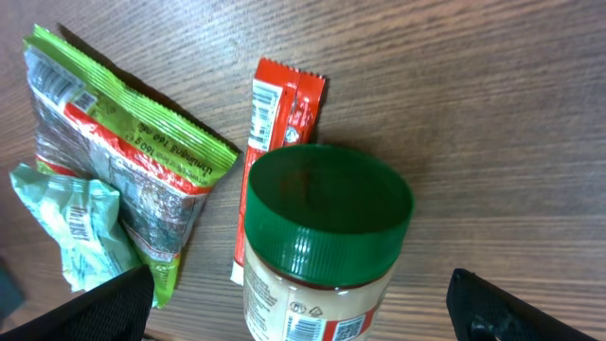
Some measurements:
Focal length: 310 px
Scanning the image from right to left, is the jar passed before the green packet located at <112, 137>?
yes
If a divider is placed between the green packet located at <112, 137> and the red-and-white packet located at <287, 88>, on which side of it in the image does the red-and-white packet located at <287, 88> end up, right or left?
right
